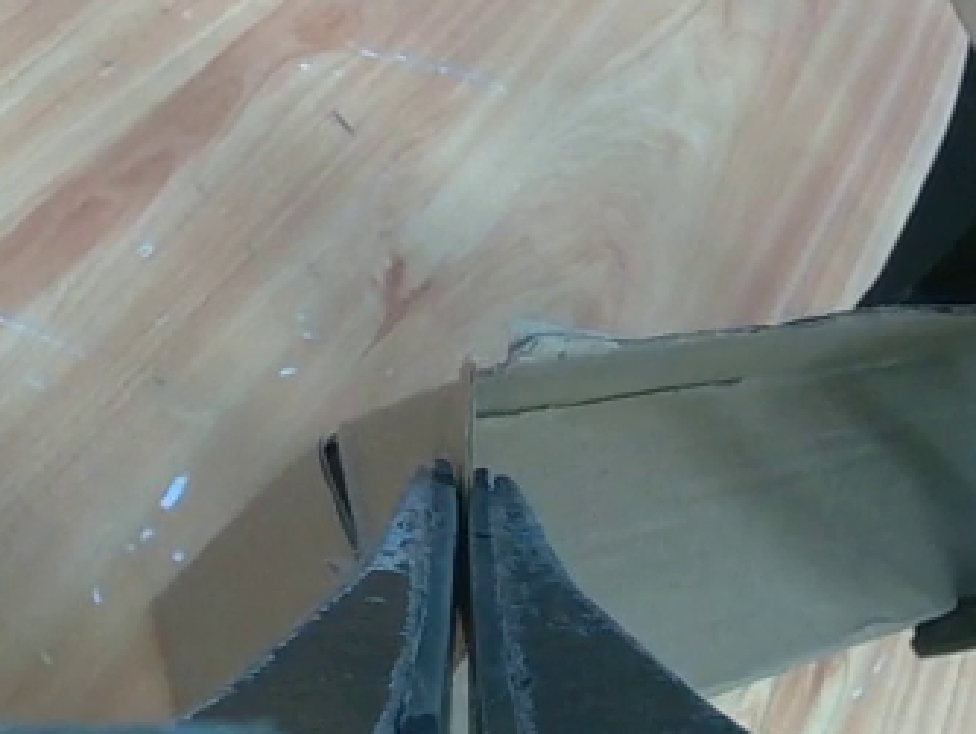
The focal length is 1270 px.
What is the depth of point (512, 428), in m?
0.183
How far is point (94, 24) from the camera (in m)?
0.290
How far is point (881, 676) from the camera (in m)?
0.330
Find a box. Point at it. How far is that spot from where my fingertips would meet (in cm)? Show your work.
Where the fingertips would meet: pixel (463, 496), depth ~ 14.9 cm
Box: pixel (793, 481), depth ~ 20.6 cm
Ahead = object depth - fingertip depth = 20.6 - 14.9 = 5.7 cm
Right of the fingertips ~ 5.3 cm
Down from the fingertips ~ 0.4 cm
Distance = sqrt(ahead**2 + right**2 + down**2) = sqrt(5.7**2 + 5.3**2 + 0.4**2) = 7.8 cm
